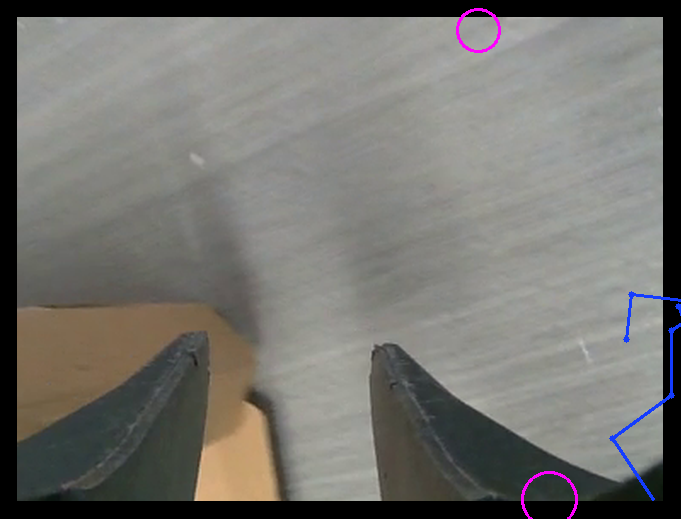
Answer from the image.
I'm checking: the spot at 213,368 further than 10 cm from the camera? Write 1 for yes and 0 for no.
1
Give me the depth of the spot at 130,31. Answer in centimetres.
26.9
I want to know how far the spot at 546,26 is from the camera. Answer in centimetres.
22.6
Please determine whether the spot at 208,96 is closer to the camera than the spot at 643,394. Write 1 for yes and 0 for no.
0
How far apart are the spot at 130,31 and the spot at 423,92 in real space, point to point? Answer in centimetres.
12.4
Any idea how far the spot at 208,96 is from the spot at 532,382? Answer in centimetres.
16.2
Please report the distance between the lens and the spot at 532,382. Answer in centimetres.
23.5
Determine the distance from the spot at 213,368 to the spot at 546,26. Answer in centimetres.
16.2
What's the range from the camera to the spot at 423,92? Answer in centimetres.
23.9
